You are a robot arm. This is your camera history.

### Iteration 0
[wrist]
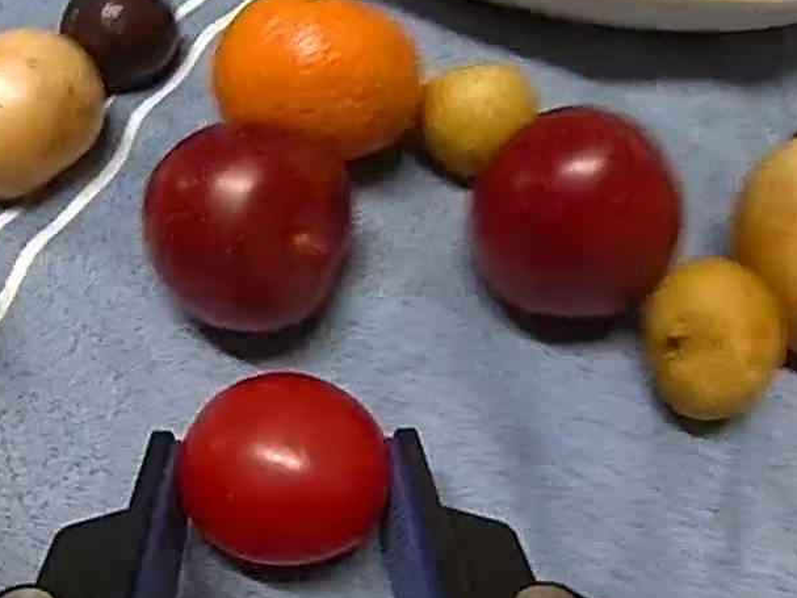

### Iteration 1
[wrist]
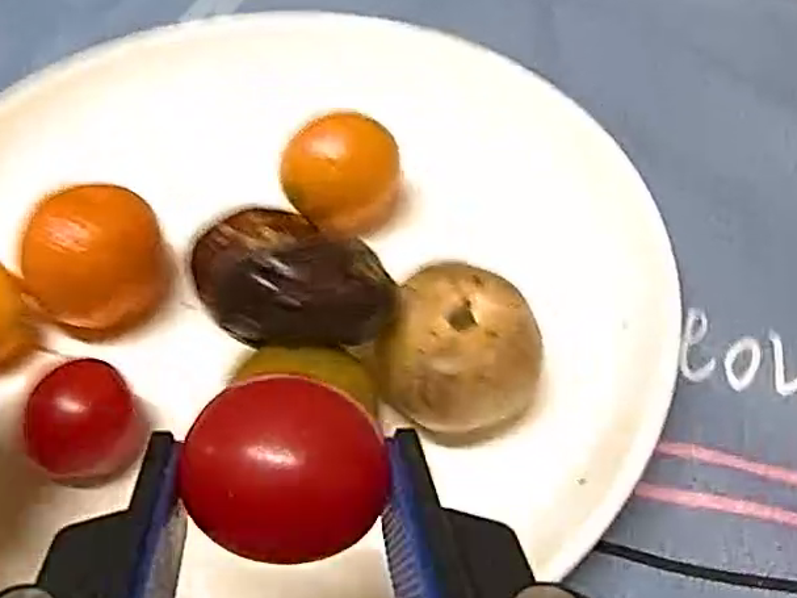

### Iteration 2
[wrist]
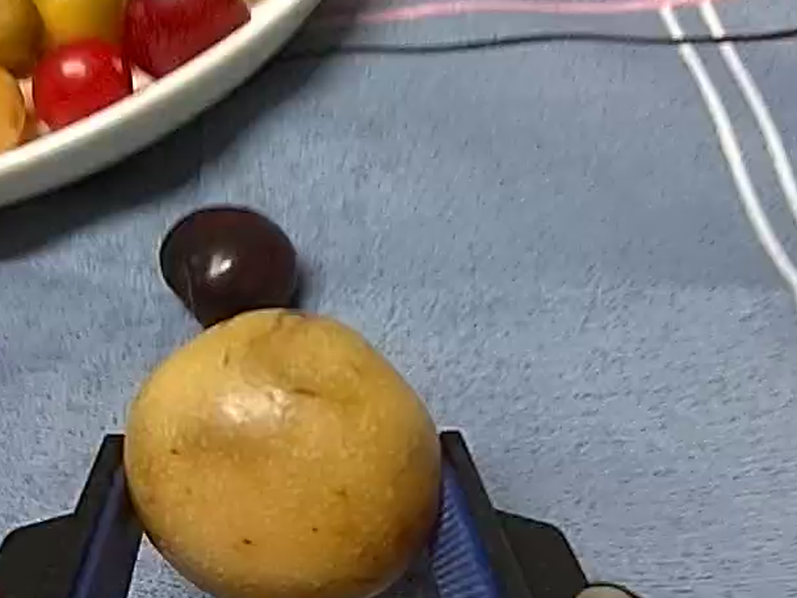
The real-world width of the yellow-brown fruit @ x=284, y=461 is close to 4 cm.
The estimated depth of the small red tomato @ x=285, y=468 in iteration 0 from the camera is 10 cm.
